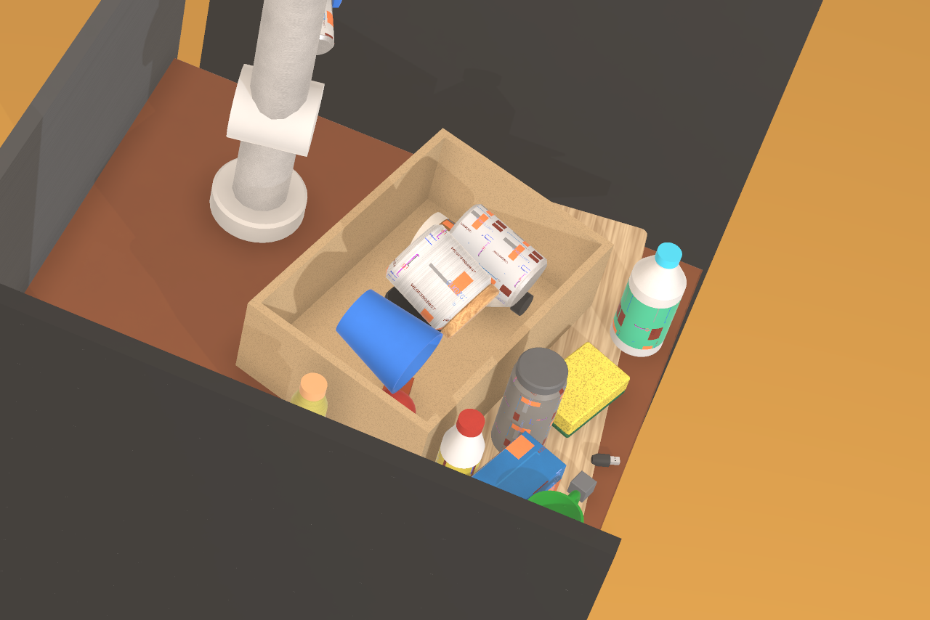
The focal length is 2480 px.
the spot at pixel x=320, y=253 camera range: 9.5 feet
the plug at x=604, y=459/the spot at pixel x=437, y=505 closer to camera: the spot at pixel x=437, y=505
the sponge at x=588, y=388 camera range: 9.7 feet
depth to the cube at x=583, y=485: 9.4 feet
the cup at x=388, y=338 z distance from camera: 9.2 feet
